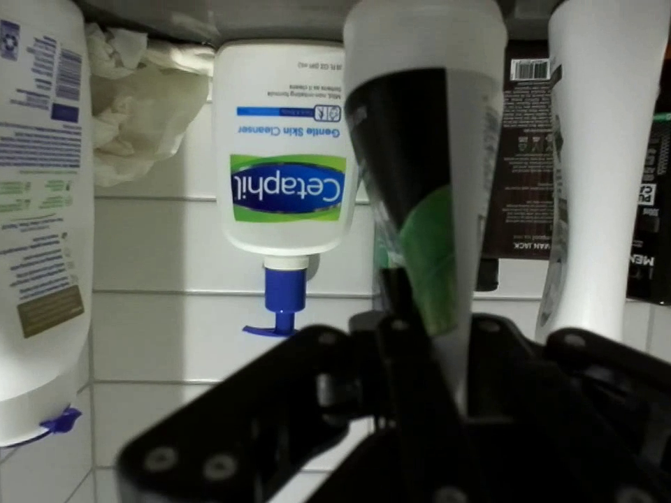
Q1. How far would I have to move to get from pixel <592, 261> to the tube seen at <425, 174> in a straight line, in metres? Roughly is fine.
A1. 0.15 metres

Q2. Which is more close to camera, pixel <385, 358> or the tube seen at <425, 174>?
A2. Pixel <385, 358>

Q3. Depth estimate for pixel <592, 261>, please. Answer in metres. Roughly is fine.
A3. 0.25 metres

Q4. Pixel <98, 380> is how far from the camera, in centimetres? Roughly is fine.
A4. 42 centimetres

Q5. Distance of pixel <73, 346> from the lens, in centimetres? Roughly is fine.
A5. 28 centimetres

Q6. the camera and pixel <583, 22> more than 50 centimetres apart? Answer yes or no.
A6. No

